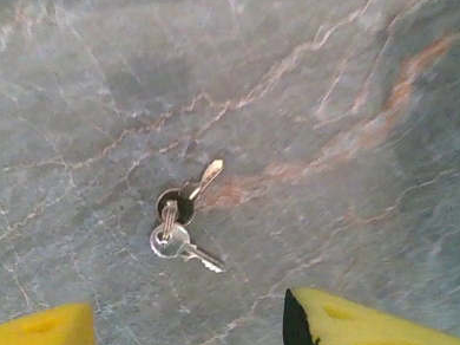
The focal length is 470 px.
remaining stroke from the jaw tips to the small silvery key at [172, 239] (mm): 67
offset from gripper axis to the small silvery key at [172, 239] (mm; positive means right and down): (-6, 34)
